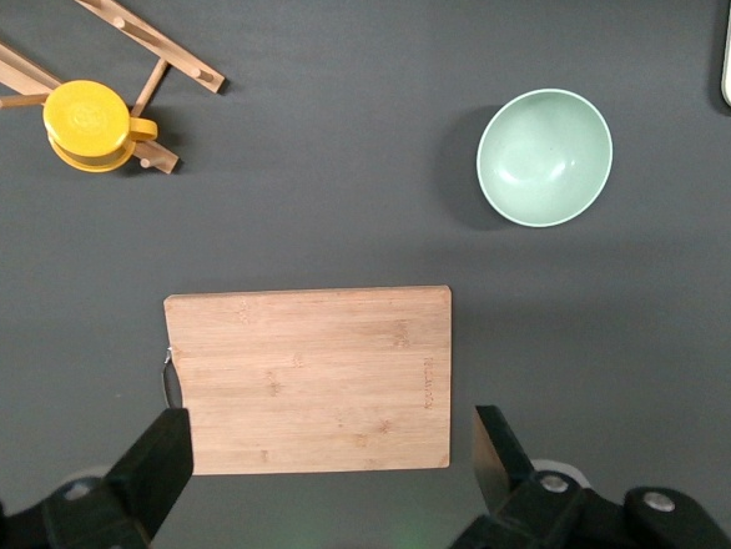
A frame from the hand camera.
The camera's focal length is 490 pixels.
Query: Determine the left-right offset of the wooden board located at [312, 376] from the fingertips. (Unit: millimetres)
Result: left: 52 millimetres
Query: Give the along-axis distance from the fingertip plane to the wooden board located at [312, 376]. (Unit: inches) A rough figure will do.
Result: 16 inches
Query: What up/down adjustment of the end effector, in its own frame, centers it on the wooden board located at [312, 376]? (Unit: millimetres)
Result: down: 119 millimetres
